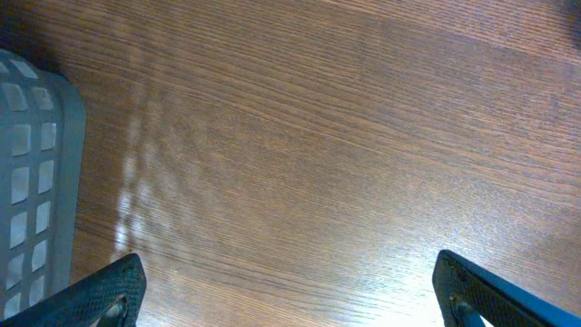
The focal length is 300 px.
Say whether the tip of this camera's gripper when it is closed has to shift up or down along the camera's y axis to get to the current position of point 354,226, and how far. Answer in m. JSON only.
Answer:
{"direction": "down", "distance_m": 0.024}

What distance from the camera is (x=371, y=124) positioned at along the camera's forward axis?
25.3cm

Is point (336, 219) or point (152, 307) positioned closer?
point (336, 219)

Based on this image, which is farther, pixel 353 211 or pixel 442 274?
pixel 353 211

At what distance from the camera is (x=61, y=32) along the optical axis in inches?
10.55

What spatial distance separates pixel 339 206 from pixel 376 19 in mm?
161

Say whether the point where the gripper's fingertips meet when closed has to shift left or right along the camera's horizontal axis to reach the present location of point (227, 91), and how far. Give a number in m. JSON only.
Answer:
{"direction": "left", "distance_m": 0.056}

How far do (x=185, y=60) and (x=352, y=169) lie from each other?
17.7 centimetres

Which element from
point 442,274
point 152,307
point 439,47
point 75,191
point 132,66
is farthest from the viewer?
point 152,307

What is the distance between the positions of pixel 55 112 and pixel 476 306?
296mm

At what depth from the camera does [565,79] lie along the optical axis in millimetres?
230

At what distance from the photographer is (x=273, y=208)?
277mm

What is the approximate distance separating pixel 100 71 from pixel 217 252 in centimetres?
20.4

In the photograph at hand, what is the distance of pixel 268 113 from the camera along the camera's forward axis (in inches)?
10.28

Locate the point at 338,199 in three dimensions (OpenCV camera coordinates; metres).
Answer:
(0.043, 0.032, 0.268)

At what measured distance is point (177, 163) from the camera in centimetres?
27.9

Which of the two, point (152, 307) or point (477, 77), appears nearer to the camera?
point (477, 77)

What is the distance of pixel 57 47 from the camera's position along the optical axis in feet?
0.889

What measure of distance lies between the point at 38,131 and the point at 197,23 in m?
0.150

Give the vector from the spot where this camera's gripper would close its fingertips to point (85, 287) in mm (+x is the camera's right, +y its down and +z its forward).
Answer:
(-48, -4, -26)

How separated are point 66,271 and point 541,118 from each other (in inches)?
18.47

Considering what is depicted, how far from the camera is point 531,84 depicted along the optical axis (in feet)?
0.766

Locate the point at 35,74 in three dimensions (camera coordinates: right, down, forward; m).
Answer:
(-0.197, -0.069, 0.225)

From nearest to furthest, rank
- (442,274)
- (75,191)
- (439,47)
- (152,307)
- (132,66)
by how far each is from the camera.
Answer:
(442,274) → (439,47) → (132,66) → (75,191) → (152,307)

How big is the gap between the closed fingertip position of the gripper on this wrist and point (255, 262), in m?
0.206

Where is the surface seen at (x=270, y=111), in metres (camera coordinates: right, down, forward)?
(-0.018, -0.047, 0.261)

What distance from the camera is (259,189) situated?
0.902 feet
